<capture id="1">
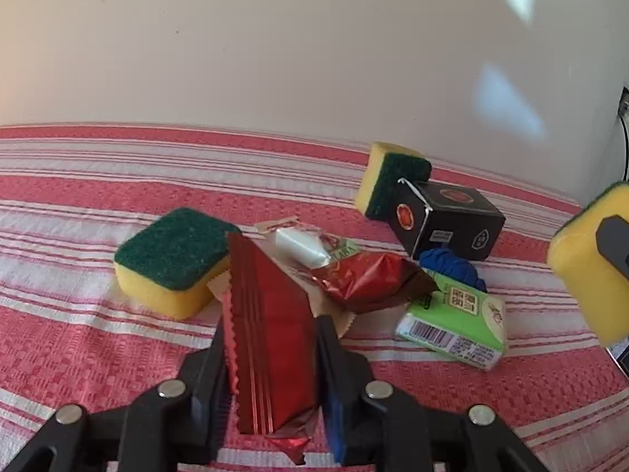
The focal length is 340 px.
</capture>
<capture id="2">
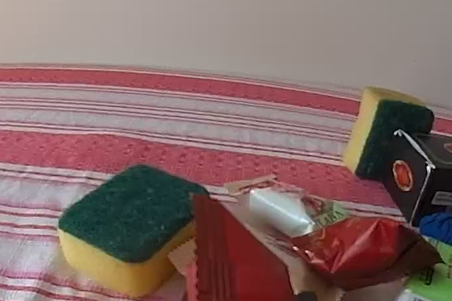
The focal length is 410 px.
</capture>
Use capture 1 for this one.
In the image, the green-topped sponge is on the left.
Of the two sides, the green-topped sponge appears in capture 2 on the left.
